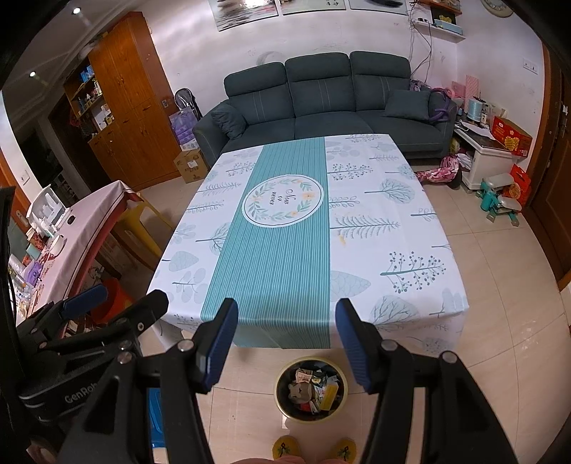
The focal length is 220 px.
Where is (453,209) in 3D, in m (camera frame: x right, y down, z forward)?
(1.165, -0.254, 1.181)

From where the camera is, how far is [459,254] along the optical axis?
0.973 meters

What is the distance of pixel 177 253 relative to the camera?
1.574 feet

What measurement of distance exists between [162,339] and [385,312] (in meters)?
0.512

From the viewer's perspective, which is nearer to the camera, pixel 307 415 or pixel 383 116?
pixel 307 415

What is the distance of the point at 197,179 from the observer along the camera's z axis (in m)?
2.091

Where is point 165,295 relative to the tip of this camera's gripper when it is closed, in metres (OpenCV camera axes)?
(-0.086, -0.002, 0.004)

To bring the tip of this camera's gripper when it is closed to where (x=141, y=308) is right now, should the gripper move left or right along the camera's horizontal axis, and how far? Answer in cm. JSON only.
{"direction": "left", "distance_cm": 9.0}

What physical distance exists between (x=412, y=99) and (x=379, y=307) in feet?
5.733

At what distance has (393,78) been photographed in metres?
1.348

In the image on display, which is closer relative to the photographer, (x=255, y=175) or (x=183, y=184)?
(x=255, y=175)

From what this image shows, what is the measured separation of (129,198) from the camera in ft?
3.038

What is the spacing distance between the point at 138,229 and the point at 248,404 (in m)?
1.258

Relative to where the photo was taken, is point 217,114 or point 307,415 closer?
point 307,415

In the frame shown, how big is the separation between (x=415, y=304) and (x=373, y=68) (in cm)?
201.3

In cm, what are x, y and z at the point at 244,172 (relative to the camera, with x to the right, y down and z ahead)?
(-12.9, -23.0, 65.0)

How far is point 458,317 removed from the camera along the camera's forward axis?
0.270 metres

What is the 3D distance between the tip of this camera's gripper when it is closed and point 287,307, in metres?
0.221

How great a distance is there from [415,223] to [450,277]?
0.137 m

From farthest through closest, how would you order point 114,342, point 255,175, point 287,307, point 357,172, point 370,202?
point 255,175 > point 357,172 > point 370,202 > point 287,307 > point 114,342

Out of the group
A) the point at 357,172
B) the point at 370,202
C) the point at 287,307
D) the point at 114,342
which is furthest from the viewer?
the point at 357,172

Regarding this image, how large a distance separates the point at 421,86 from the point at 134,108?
2818 mm

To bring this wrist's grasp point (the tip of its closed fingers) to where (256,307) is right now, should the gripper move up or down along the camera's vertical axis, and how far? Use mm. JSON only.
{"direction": "down", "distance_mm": 65}

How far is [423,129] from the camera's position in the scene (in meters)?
1.209

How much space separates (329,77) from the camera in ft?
4.817

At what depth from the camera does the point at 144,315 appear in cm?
10.9

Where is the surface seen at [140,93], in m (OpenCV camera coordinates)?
(-1.473, -1.540, 1.414)
